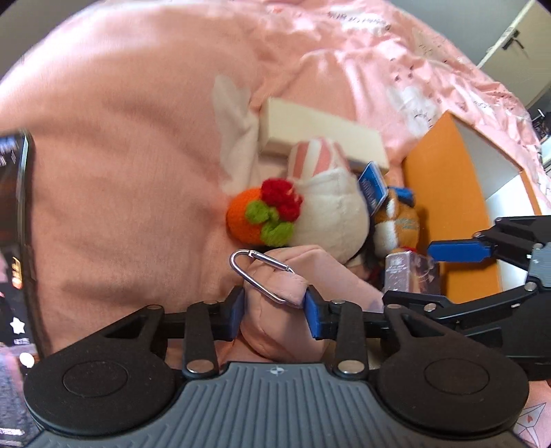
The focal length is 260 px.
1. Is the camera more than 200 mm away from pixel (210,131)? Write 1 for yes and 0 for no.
0
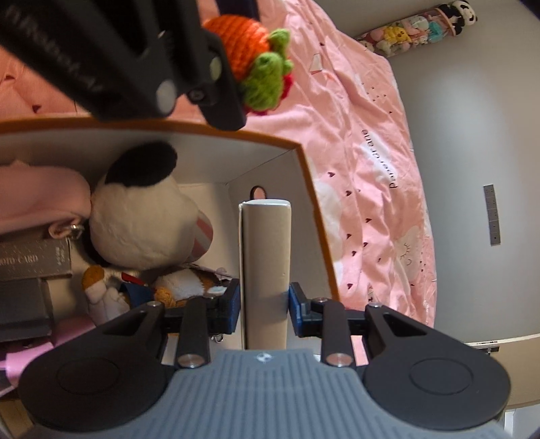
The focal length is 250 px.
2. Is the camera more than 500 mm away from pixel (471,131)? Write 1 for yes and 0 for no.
1
